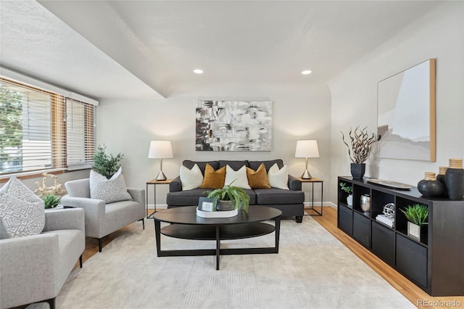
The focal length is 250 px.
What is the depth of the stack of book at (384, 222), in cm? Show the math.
Endpoints: (375, 217), (394, 225)
Actual span: about 20.5 cm
Apparent span = sqrt((394 - 375)^2 + (225 - 217)^2) = 21 px
Depth = focal length * actual span / apparent span = 250 * 20.5 / 21 = 244.0 cm
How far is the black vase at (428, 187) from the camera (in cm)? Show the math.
Endpoints: (417, 188), (443, 188)
Actual span: about 21.6 cm
Apparent span = 443 - 417 = 26 px
Depth = focal length * actual span / apparent span = 250 * 21.6 / 26 = 207.7 cm
